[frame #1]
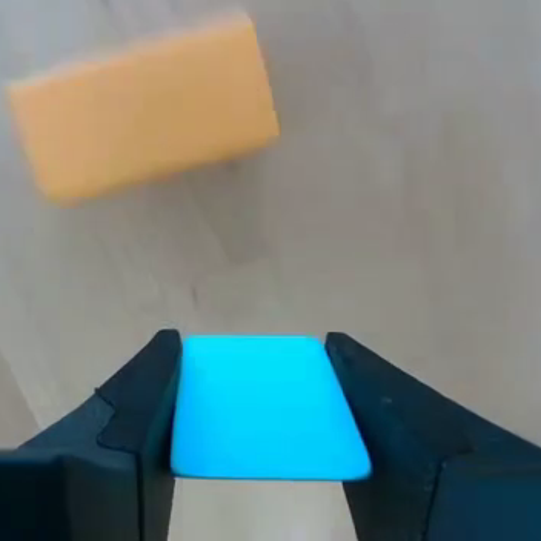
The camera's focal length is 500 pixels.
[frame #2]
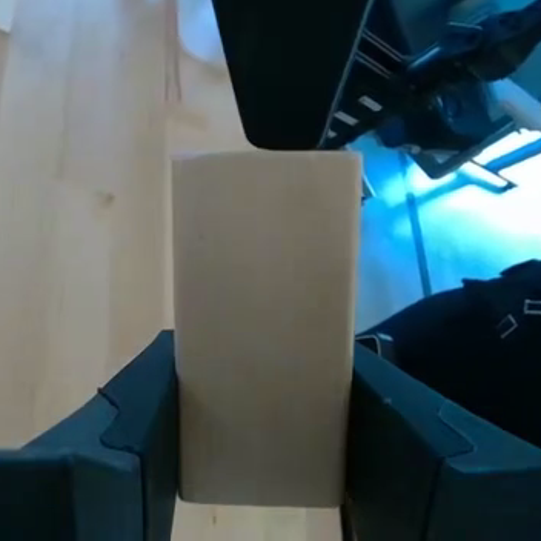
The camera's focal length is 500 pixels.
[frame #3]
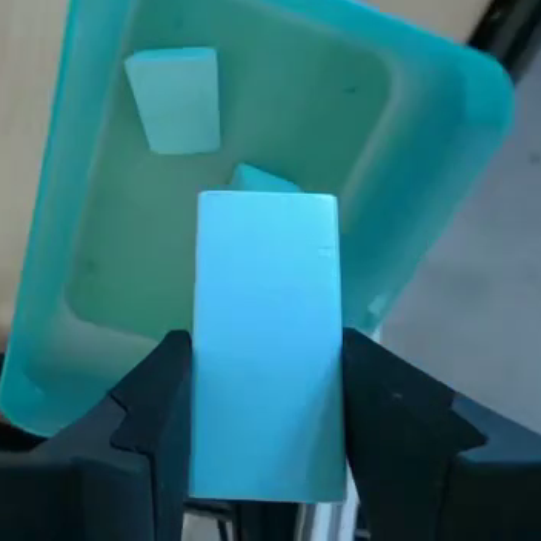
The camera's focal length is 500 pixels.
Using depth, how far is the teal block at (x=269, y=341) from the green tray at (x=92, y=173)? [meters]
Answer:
About 0.134m.
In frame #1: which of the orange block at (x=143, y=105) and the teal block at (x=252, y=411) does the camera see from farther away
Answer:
The orange block.
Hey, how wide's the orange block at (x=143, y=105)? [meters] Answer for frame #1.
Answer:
About 0.032m.
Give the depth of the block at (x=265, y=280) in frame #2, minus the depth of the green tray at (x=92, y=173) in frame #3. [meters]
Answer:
-0.115m.
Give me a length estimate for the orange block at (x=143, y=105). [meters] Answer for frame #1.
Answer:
About 0.062m.
